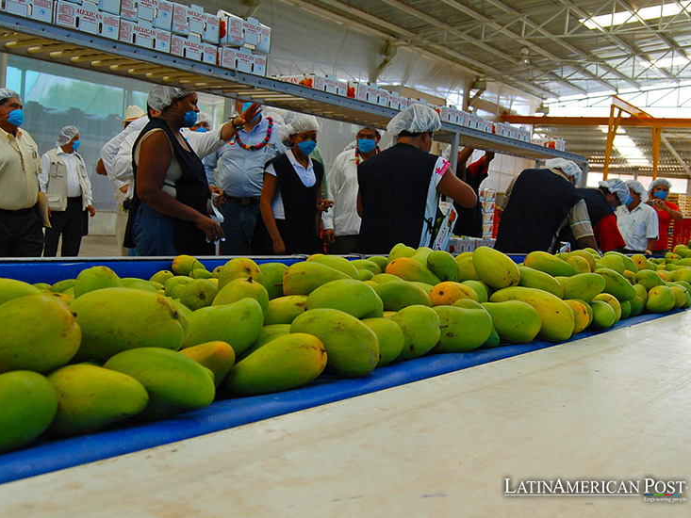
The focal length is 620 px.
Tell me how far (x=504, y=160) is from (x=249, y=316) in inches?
761

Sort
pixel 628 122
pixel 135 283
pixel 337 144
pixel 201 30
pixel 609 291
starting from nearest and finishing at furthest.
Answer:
pixel 135 283 < pixel 609 291 < pixel 201 30 < pixel 337 144 < pixel 628 122

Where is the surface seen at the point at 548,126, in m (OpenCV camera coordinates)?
(7.29, -4.76, 22.12)

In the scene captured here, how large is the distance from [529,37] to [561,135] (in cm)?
1024

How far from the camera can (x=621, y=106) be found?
14128 mm

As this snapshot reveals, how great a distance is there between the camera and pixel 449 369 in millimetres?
1207

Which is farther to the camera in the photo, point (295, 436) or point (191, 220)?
point (191, 220)

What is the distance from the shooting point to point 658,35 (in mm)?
14857

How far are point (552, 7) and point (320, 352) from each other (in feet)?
47.5

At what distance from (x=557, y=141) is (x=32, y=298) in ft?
23.6

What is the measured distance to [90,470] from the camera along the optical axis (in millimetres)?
655

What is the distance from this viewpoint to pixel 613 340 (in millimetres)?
1600

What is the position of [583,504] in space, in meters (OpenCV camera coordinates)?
(0.25, 0.26, 0.65)

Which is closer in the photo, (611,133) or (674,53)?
(611,133)

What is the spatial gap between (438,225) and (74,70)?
849cm

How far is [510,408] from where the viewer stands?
0.96 m

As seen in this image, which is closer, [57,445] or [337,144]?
[57,445]

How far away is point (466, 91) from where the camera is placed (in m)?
17.0

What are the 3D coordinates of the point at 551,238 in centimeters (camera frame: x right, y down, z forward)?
(128, -13, 380)

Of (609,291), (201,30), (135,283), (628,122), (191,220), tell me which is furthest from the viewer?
(628,122)

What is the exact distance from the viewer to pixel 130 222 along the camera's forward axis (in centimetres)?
282

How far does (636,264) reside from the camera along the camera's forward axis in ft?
8.67

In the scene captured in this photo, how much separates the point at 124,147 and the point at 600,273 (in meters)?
3.21
